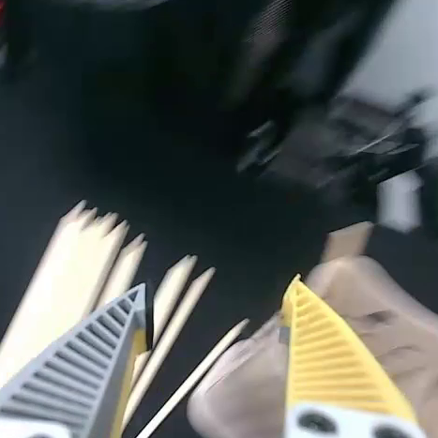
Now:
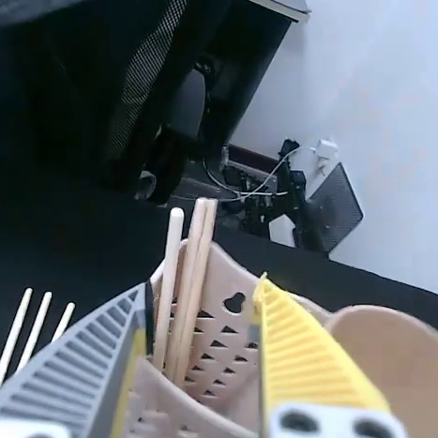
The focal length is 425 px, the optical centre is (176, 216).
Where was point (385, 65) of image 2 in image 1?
out of view
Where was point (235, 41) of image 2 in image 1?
out of view
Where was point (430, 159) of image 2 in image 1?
out of view
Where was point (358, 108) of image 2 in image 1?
out of view
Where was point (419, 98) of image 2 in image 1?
out of view
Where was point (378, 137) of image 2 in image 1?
out of view
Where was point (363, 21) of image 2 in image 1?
out of view
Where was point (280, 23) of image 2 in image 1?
out of view
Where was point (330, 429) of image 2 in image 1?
on the gripper
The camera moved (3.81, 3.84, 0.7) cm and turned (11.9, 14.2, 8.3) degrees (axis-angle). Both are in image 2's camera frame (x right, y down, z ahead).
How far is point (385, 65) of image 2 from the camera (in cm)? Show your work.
Match in image 1: out of view, so can't triangulate
Depth by eye: about 118.7 cm
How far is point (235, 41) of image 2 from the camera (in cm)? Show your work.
Match in image 1: out of view, so can't triangulate
Depth by eye: about 141.6 cm
